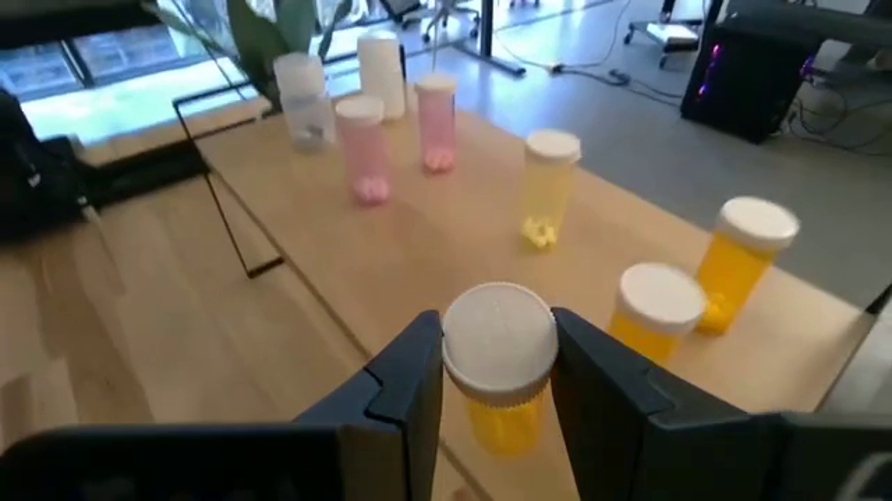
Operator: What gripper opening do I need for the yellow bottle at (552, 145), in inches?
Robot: 0.9in
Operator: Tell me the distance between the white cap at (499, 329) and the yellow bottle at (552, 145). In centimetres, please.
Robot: 14.6cm
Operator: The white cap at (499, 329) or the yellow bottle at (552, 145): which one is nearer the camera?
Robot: the white cap
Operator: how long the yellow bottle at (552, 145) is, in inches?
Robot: 2.6in
